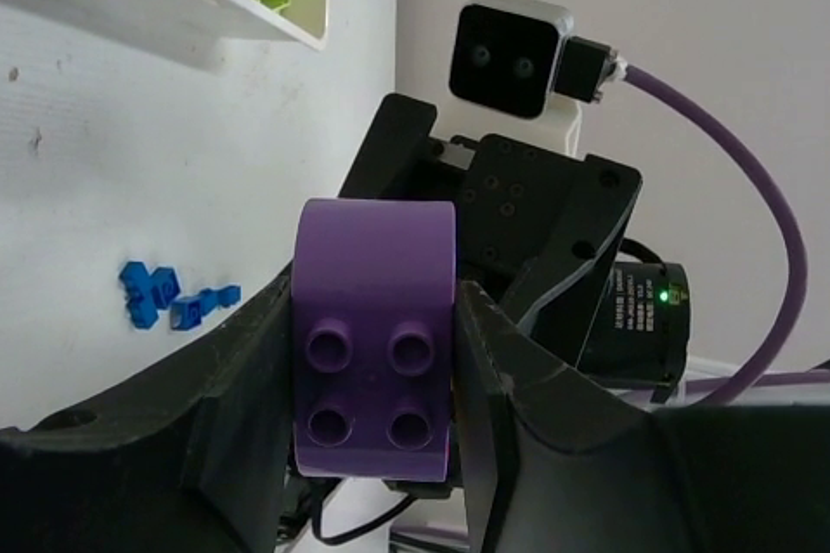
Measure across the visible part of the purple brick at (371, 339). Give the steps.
True size: about 5.7 cm
Edges: (369, 476), (375, 202)
Size in the image = sqrt((375 - 369)^2 + (476 - 202)^2) = 274 px
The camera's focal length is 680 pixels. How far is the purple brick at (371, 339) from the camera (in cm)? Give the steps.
Depth = focal length * true size / size in the image = 680 * 5.7 / 274 = 14.1 cm
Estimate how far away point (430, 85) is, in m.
0.825
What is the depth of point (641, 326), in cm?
29.4
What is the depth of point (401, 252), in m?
0.136
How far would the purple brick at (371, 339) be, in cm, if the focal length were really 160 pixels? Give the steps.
Depth = focal length * true size / size in the image = 160 * 5.7 / 274 = 3.3 cm
